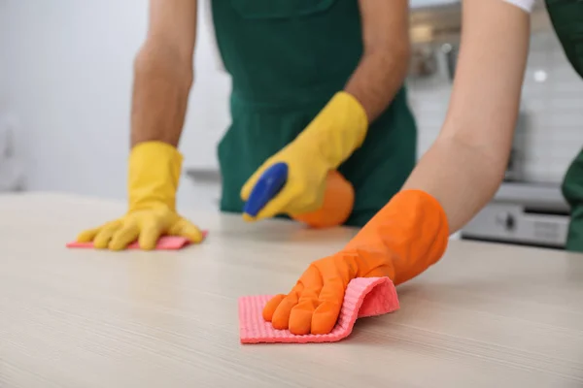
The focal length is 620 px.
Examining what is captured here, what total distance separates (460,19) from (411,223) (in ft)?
6.59

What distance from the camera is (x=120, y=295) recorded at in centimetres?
71

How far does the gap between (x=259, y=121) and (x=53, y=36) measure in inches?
106

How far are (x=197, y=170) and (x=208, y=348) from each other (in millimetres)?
2475

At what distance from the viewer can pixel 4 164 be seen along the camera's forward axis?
3775 millimetres

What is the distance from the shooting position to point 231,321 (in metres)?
0.60

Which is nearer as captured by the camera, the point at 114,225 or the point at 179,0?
the point at 114,225

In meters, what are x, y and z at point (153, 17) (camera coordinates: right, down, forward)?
(-0.30, -0.39, 1.35)

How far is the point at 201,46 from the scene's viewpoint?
301 cm

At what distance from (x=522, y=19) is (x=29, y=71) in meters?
3.59

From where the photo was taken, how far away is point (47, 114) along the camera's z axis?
3748mm

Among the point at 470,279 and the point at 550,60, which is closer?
the point at 470,279

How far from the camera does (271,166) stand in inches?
42.1

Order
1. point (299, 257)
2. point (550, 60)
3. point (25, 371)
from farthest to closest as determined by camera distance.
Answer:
point (550, 60), point (299, 257), point (25, 371)

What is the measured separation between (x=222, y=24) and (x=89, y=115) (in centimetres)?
233

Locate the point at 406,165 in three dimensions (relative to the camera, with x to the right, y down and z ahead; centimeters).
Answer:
(25, -6, 135)

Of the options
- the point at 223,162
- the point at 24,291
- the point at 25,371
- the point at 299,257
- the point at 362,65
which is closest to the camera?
the point at 25,371

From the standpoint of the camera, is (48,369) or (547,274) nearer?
(48,369)

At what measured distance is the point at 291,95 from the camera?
138 centimetres

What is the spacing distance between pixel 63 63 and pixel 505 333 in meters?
3.52

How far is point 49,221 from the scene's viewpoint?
52.0 inches

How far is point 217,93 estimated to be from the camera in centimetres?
301

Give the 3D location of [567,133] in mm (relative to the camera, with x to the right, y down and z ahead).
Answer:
(1115, -245, 2492)
